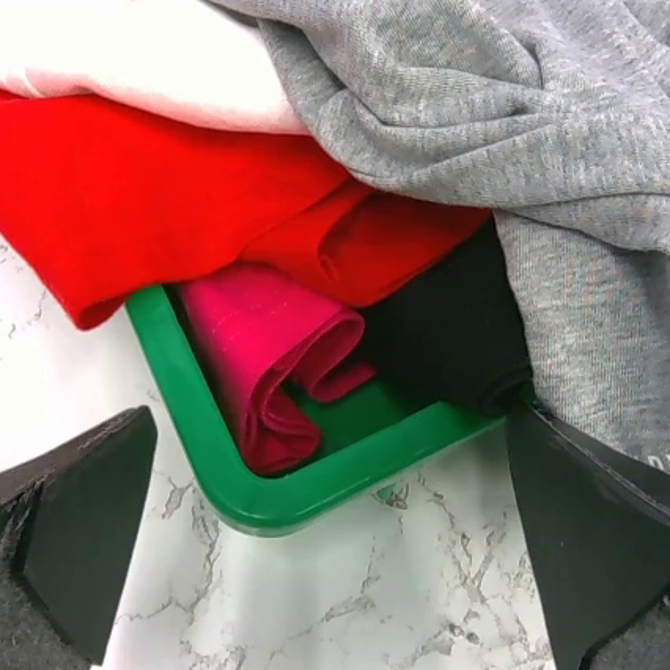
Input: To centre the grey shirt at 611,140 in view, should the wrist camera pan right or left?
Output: Right.
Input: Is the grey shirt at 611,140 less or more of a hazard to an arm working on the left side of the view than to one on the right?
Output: Less.
